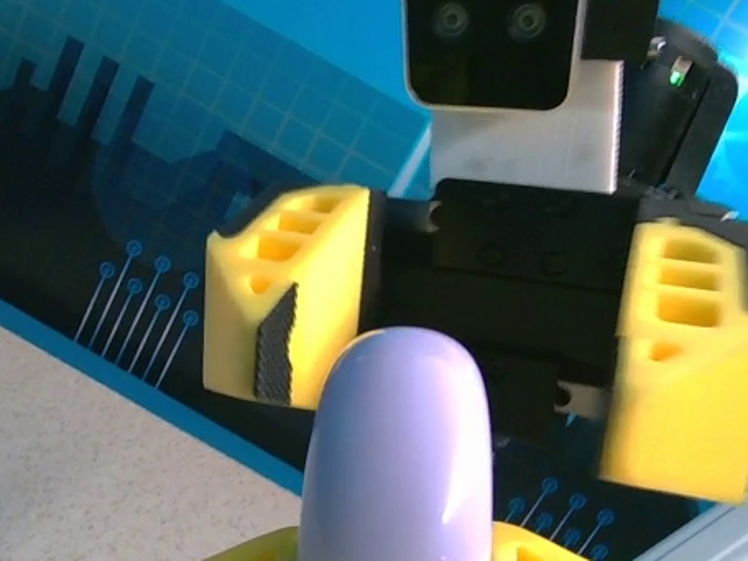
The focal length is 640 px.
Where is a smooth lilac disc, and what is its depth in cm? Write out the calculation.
Location: (392, 520)
Opposite edges: (299, 524), (490, 530)
Size in pixels = √((490 - 299)² + (530 - 524)²) = 191 px
True size ≈ 1.9 cm
Depth = focal length × true size / size in pixels = 640 × 1.9 / 191 = 6.4 cm
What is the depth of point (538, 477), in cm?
71.3
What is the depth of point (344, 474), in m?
0.060
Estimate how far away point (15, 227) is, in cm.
72.7
